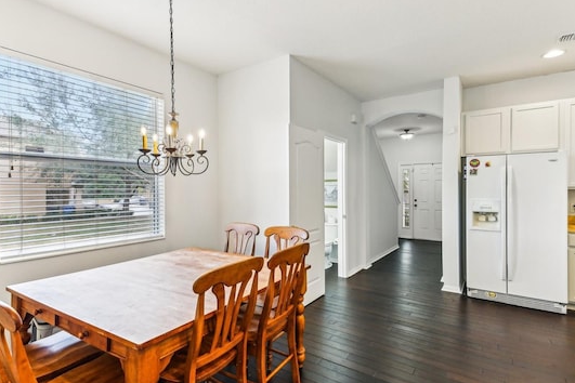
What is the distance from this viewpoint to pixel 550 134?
3.58 m

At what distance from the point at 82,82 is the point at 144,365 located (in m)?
2.46

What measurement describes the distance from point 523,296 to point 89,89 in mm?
4918

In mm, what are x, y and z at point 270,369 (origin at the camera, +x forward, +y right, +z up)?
(2260, -130, -1333)

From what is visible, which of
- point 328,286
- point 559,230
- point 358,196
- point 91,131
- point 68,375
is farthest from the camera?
point 358,196

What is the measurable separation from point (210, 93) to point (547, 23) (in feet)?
11.2

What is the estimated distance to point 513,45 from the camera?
303 cm

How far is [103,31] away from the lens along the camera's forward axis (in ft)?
8.93

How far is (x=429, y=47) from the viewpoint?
306 centimetres

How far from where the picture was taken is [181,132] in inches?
132

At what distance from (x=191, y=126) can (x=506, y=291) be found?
410cm

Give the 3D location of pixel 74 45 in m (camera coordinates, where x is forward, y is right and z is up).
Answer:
(2.53, -1.78, 1.22)

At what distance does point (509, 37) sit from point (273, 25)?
7.34 ft

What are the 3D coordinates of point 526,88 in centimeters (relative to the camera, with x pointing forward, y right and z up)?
(396, 314, 136)

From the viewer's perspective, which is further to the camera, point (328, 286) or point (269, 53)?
point (328, 286)

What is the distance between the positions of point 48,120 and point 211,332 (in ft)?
7.02

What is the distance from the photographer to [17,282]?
223cm

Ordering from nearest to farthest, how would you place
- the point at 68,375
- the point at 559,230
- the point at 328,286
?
the point at 68,375 → the point at 559,230 → the point at 328,286

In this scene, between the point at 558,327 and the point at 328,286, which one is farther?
the point at 328,286

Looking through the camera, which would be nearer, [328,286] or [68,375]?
[68,375]

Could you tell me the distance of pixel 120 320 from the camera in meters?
1.38

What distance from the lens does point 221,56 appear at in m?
3.30

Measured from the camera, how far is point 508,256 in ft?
11.3
